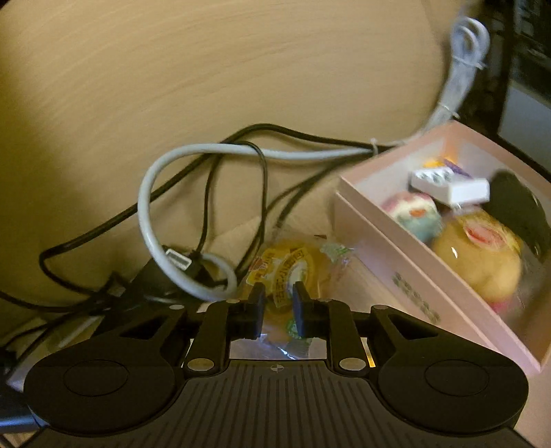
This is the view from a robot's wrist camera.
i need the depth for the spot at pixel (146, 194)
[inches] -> 5.3
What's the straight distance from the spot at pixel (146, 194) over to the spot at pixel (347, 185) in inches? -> 5.3
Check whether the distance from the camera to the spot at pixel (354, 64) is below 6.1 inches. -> Nope
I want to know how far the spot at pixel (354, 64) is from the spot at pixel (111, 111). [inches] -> 8.3
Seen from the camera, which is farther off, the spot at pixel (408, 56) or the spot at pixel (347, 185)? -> spot at pixel (408, 56)
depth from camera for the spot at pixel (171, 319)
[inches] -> 3.2
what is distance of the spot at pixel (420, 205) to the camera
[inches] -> 7.2
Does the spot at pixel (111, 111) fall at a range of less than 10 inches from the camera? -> Yep
